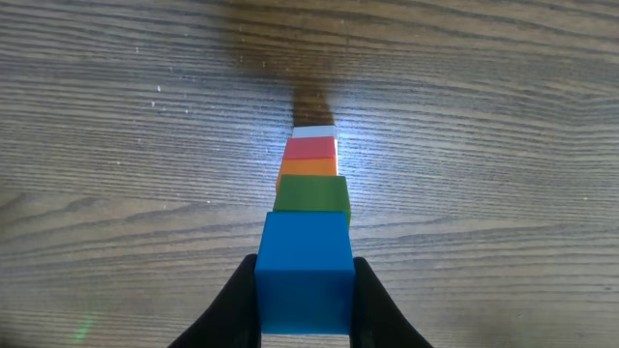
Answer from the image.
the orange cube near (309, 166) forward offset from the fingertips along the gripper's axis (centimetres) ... 5.3
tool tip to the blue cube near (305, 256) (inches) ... 0.7
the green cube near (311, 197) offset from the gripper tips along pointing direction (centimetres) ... 2.3
